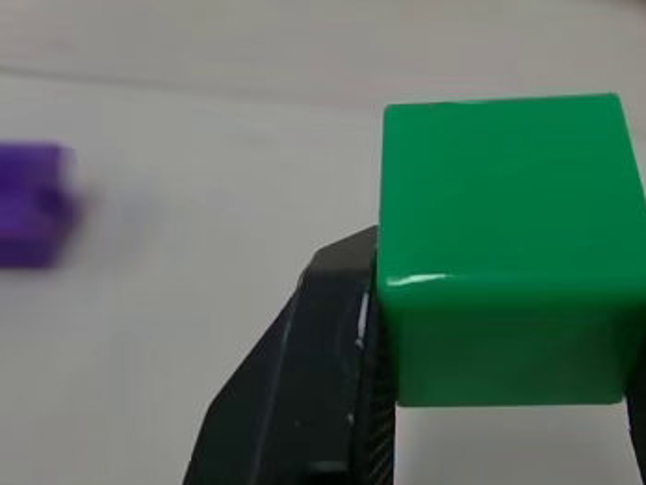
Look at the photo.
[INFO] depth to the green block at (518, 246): 7.3cm
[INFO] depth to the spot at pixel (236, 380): 6.8cm
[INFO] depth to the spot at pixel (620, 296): 6.9cm
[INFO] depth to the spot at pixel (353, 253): 8.1cm
